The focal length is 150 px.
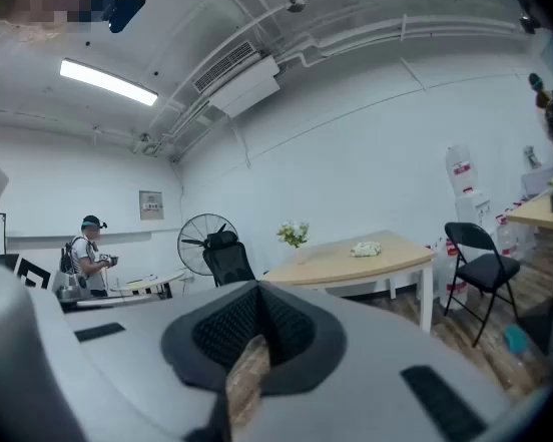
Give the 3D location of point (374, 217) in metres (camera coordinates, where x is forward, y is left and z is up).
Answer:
(1.436, -1.011, 0.018)

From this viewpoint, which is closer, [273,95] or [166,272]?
[273,95]

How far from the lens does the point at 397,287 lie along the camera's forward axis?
4.468ft

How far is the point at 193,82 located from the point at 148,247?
2543 millimetres

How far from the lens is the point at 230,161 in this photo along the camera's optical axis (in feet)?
7.159

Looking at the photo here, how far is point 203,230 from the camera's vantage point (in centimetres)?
169.4

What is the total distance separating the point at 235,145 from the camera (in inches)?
84.03

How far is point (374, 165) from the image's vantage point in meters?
1.391

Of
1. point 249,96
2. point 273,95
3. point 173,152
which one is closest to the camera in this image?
point 249,96

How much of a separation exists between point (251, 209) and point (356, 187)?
133.2 centimetres

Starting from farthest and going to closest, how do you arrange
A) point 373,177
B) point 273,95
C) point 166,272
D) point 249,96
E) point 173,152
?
point 173,152
point 166,272
point 273,95
point 249,96
point 373,177

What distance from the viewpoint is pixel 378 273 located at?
63.2cm

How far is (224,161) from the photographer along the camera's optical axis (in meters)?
2.236

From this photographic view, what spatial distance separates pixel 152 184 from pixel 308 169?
269.4cm

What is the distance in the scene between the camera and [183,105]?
1640mm

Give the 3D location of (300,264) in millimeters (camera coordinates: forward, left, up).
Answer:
(1098, -174, -318)

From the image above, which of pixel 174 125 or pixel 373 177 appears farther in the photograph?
pixel 174 125

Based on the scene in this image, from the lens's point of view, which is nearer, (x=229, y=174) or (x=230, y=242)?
(x=230, y=242)

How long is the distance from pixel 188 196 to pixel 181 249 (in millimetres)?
1556

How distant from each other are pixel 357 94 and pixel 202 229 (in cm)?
247.8

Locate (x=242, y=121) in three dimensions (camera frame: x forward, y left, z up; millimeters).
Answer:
(2069, 517, 1574)

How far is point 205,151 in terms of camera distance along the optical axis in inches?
95.79

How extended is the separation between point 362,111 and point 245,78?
1.405 meters
